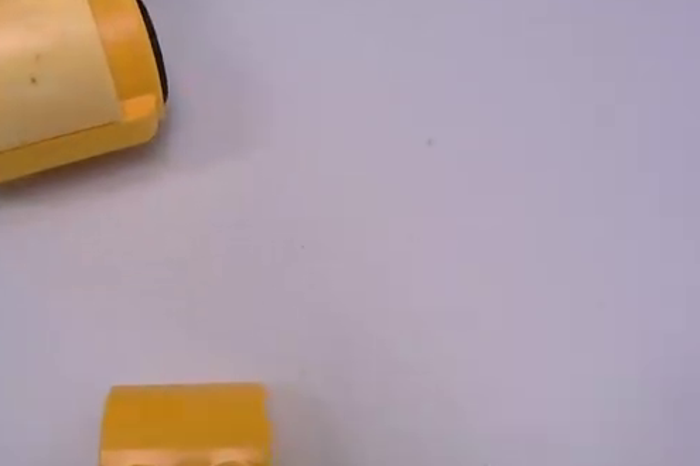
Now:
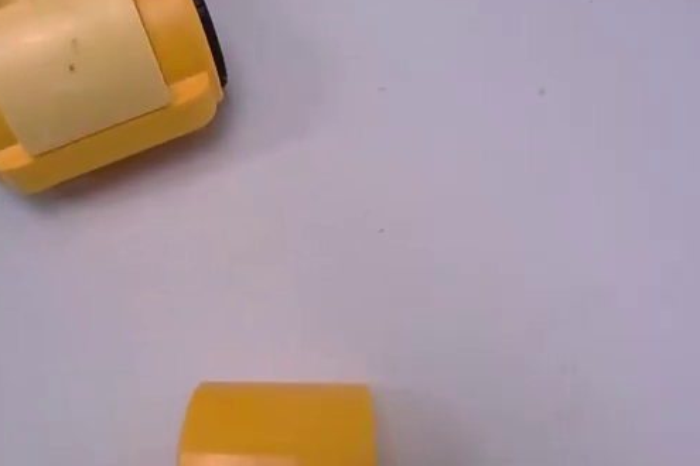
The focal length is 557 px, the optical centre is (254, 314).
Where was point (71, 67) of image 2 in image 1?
[33, 79]
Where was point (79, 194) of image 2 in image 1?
[18, 191]
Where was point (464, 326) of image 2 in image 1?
[364, 333]
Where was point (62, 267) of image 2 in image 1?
[1, 261]
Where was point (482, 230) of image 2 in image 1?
[381, 254]
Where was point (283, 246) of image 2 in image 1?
[213, 255]
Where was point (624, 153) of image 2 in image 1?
[490, 199]
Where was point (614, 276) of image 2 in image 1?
[479, 297]
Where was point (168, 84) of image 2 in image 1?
[120, 101]
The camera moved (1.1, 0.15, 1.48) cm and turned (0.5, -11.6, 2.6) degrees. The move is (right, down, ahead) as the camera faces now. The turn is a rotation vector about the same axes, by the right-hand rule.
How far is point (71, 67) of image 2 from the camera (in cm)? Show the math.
In image 1: (33, 79)
Lens distortion: small
Corrected for the turn = (33, 79) rotated by (-0.5, 11.6, -2.6) degrees = (146, 105)
Shift in x = 146 − 71 = 75 px
Pixels from centre = 146 − 254 = -108 px
Depth = (focal length × move right − pixels from centre × move ahead) ÷ shift = (557 × 1.1 − (-108) × 1.48) ÷ 75 = (612.7 − (-159.84)) ÷ 75 = 772.54 ÷ 75 = 10.3 cm
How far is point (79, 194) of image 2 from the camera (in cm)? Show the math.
In image 1: (18, 191)
Lens distortion: small
Corrected for the turn = (18, 191) rotated by (-0.5, 11.6, -2.6) degrees = (138, 211)
Shift in x = 138 − 79 = 59 px
Pixels from centre = 138 − 254 = -116 px
Depth = (focal length × move right − pixels from centre × move ahead) ÷ shift = (557 × 1.1 − (-116) × 1.48) ÷ 59 = (612.7 − (-171.68)) ÷ 59 = 784.38 ÷ 59 = 13.3 cm
